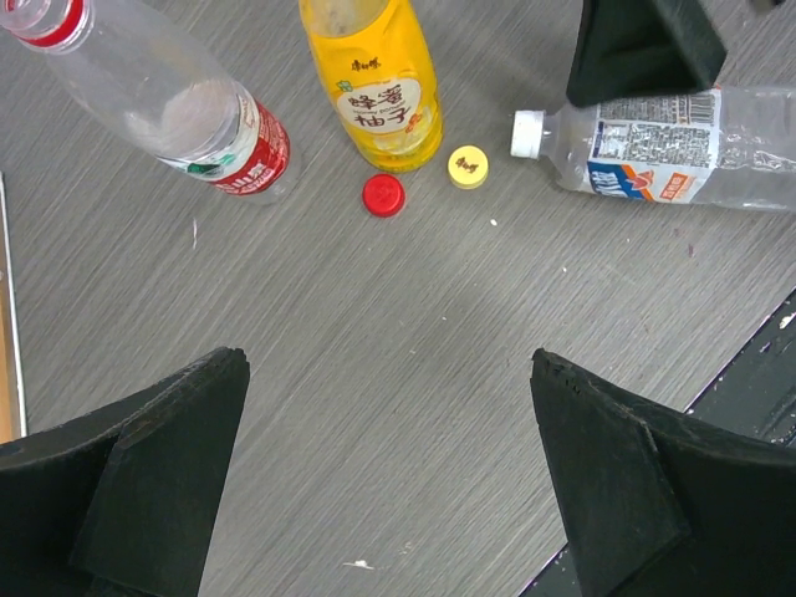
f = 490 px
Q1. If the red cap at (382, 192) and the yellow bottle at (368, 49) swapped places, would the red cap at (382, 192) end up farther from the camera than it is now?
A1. no

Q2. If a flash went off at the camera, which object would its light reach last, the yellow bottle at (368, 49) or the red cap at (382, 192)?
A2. the red cap

